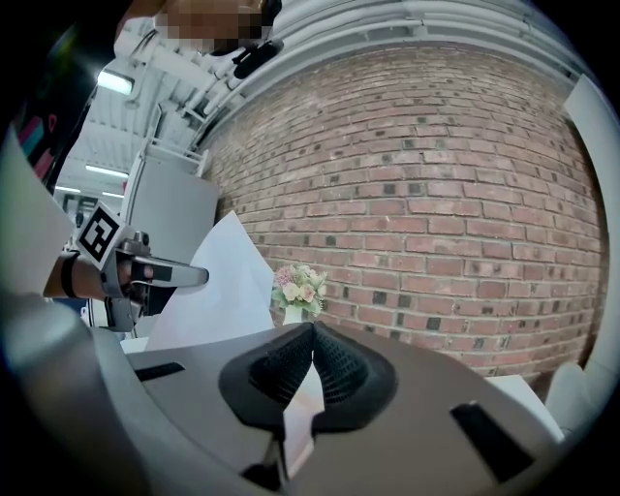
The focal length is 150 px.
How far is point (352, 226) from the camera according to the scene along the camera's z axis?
50.1 cm

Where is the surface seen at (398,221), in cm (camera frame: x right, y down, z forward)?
(27.9, -8.3, 42.7)

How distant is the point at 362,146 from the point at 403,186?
0.768 ft

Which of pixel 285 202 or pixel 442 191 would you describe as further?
pixel 285 202

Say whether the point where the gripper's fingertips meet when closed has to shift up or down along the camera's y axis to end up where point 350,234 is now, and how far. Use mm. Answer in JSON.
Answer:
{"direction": "up", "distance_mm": 97}

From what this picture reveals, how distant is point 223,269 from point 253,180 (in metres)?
0.77

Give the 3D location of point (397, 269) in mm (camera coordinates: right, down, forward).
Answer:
(269, 70, 418)

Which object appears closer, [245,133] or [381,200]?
[381,200]

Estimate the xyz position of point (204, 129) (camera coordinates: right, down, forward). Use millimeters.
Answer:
(-1466, -1626, 1426)

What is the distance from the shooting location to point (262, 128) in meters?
0.85

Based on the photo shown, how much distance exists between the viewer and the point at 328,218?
0.55m

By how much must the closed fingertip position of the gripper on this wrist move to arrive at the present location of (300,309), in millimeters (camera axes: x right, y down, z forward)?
(-26, 136, 319)

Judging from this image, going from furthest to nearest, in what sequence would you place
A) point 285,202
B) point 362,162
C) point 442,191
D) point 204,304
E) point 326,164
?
1. point 285,202
2. point 326,164
3. point 362,162
4. point 442,191
5. point 204,304

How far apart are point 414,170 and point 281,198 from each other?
56.2cm

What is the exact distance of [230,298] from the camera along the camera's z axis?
21.0 cm

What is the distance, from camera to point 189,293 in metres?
0.18

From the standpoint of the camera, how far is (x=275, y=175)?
2.339 feet

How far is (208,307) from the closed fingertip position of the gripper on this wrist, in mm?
180

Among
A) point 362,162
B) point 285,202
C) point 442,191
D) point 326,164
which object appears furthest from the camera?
point 285,202

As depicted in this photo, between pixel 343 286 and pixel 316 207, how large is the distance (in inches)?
12.57

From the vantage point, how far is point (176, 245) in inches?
27.08

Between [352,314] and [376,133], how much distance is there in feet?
2.30

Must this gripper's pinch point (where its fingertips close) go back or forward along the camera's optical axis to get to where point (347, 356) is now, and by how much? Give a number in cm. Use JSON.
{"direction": "back", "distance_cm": 3.7}

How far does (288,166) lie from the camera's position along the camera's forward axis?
67.6 cm

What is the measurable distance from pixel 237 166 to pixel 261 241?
674mm

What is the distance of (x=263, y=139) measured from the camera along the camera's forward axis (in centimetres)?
81.2

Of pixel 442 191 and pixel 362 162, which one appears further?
pixel 362 162
